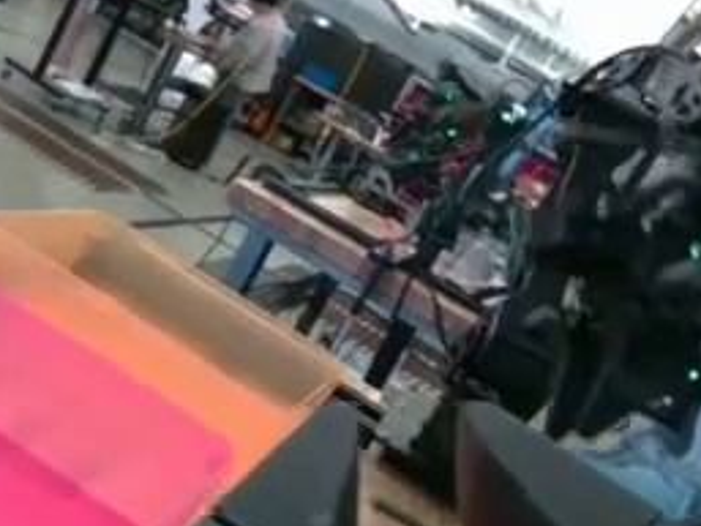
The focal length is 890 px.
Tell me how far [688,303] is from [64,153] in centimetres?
443.8

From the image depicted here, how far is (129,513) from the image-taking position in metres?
0.478

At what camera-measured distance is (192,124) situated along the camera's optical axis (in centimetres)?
521.1

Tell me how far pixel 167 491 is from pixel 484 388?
1.173 ft

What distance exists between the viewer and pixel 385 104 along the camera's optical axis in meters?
5.021

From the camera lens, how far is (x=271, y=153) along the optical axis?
5.110m

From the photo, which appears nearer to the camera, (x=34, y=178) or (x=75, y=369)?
(x=75, y=369)

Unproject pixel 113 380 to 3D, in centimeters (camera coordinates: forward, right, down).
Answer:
(47.6, -12.9, 6.4)

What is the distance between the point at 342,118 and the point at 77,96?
5.276 feet

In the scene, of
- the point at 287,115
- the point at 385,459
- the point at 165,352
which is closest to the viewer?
the point at 165,352

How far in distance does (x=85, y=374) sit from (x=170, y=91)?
4.943m

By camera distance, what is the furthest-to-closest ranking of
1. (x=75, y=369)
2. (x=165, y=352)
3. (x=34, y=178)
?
(x=34, y=178) → (x=165, y=352) → (x=75, y=369)

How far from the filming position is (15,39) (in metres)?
5.234

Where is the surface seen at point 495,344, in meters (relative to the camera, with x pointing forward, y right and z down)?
(0.753, 0.123, 0.070)

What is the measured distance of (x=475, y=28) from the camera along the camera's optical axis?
492.2 centimetres

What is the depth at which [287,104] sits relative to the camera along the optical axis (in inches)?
198.69

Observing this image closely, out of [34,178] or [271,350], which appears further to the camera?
[34,178]

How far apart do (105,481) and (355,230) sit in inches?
62.58

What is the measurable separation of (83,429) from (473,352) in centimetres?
38.0

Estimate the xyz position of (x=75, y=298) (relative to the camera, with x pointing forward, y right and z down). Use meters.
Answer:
(0.603, -0.189, 0.025)

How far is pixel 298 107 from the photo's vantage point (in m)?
5.064

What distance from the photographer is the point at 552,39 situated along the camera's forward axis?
191.65 inches

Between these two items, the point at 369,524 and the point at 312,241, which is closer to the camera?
the point at 369,524
